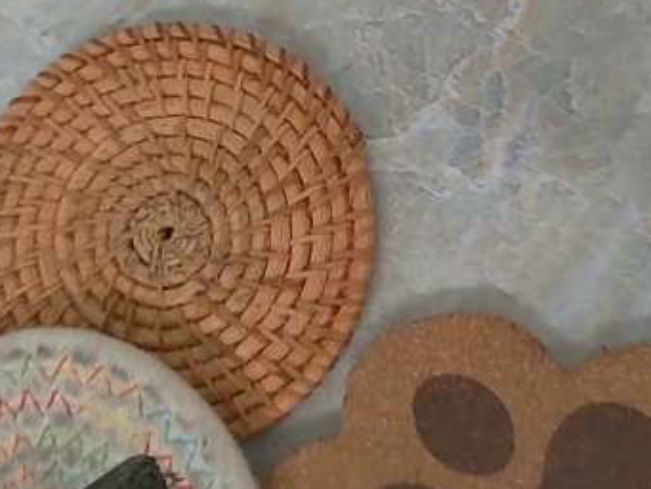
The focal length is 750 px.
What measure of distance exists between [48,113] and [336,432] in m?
0.109

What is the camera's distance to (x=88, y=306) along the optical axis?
0.192 metres

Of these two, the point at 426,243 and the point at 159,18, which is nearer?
the point at 426,243

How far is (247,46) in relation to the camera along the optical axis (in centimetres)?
18.7

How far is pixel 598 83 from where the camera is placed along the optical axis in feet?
0.564

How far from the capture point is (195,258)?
18.7 cm

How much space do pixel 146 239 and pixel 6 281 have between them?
0.038 meters

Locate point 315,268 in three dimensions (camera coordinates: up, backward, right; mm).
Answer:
(-6, -179, -2)

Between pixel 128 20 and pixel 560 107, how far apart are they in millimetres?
115

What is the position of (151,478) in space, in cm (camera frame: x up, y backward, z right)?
(-2.8, -9.5, -2.1)

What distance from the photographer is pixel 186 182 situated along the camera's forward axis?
18.9 cm

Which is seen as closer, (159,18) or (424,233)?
(424,233)

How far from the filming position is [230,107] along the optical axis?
0.617 feet

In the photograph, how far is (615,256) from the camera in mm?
167

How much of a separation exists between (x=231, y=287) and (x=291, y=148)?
0.036m

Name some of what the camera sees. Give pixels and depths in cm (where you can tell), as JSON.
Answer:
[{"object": "round rope coaster", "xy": [37, 488]}, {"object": "round basket-weave coaster", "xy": [168, 224], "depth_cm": 18.9}, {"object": "paw", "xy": [608, 392], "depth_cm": 15.9}]

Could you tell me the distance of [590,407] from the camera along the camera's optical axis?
160mm

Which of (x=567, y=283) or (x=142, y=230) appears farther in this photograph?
(x=142, y=230)
